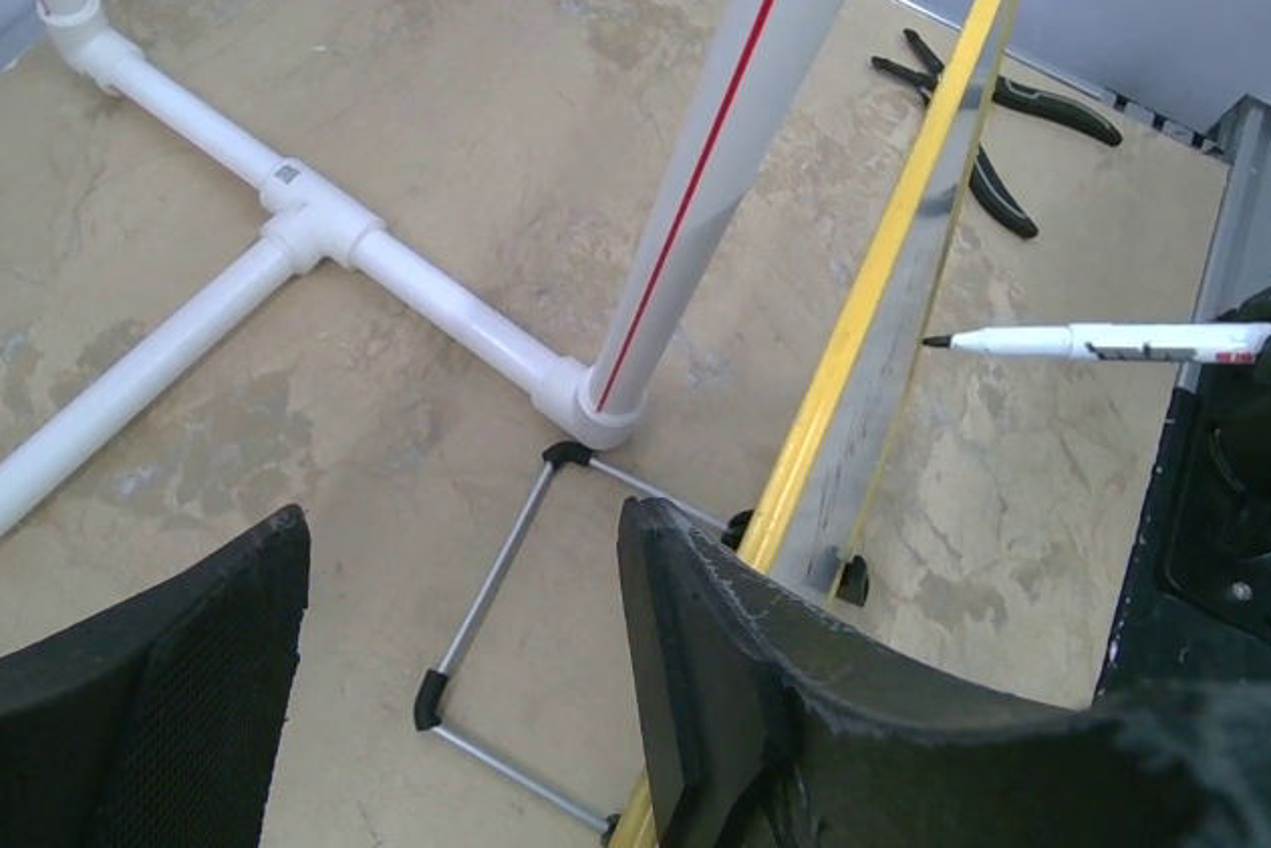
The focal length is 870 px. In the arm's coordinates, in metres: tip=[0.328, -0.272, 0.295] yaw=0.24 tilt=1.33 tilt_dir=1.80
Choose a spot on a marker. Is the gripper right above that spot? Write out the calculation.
Marker: pixel (1112, 343)
Where the gripper would land: (464, 712)
Error right in the picture: about 0.165 m
Error up in the picture: about 0.064 m
Picture right, in the arm's axes = (cos(yaw), sin(yaw)) = (cos(0.24), sin(0.24)) = (0.971, 0.238)
Picture up, in the arm's axes = (-sin(yaw), cos(yaw)) = (-0.238, 0.971)
Move = error right * picture right + error up * picture up = 0.165 * (0.971, 0.238) + 0.064 * (-0.238, 0.971) = (0.145, 0.101) m
Target = tip + move = (0.328, -0.272) + (0.145, 0.101) = (0.473, -0.171) m
Length of the move = sqrt(0.145^2 + 0.101^2) = 0.177 m
Lined up (within 0.02 m)? 0.177 >= 0.02, so no
